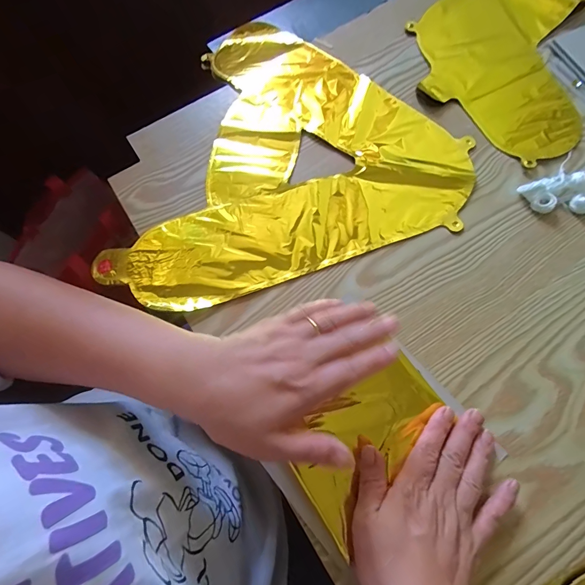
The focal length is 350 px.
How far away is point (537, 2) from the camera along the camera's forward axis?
0.473m

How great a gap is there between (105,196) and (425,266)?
822 mm

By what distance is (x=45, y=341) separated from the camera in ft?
0.809

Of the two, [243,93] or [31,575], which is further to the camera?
[243,93]

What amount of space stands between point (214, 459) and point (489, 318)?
0.314 m

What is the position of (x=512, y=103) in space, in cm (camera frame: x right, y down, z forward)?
(26.1, -22.5, 42.1)

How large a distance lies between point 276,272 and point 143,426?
0.183 meters

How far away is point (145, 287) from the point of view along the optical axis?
1.165ft

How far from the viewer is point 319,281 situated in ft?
1.168

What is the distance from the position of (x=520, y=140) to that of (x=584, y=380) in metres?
0.267

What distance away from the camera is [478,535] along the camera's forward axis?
263 millimetres

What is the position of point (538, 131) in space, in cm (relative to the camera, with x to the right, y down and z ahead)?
(28.2, -18.4, 40.6)

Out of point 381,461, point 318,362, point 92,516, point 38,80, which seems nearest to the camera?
point 92,516

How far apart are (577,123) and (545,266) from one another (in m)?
0.192

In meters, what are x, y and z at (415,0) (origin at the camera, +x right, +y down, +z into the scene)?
(0.163, -0.386, 0.468)

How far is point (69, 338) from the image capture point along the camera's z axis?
249 mm

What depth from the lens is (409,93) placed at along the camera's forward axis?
430 mm

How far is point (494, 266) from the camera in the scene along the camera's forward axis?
357 mm

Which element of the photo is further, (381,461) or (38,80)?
(38,80)

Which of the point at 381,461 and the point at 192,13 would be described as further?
the point at 192,13

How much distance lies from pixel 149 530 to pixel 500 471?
10.83 inches

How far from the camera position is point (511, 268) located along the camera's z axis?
356 millimetres

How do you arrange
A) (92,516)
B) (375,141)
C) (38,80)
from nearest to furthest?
(92,516), (375,141), (38,80)
